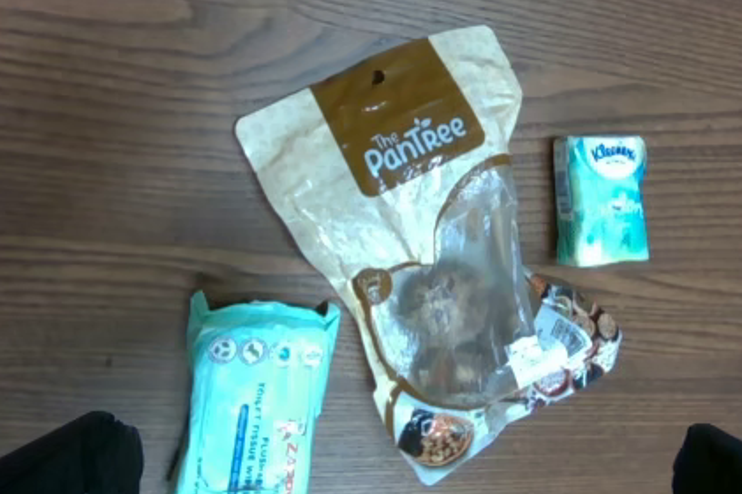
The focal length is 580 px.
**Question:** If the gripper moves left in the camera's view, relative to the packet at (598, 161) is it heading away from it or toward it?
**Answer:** Away from it

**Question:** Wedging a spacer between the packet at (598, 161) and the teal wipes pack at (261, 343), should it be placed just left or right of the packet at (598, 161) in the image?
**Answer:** Left

